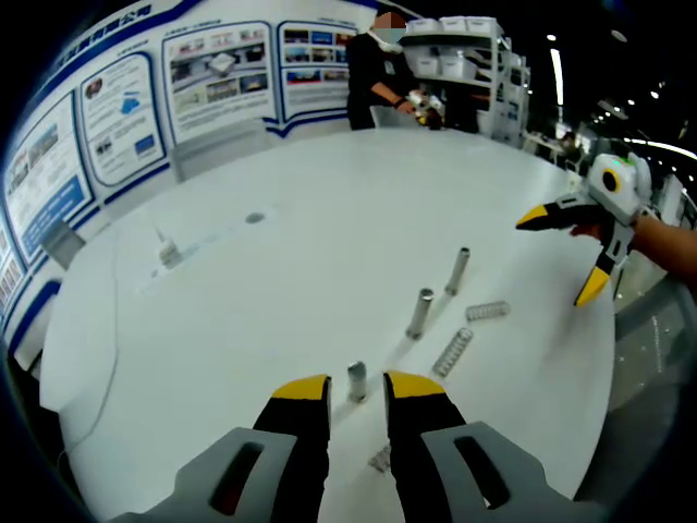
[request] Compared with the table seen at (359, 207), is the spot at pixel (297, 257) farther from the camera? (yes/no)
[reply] No
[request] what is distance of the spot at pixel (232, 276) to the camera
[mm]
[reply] 275
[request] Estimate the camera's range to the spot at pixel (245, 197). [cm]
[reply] 46.2
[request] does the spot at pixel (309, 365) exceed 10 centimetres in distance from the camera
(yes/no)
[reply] Yes
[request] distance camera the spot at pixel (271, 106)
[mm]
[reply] 1583
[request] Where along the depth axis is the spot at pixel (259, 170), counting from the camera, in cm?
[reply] 61.4
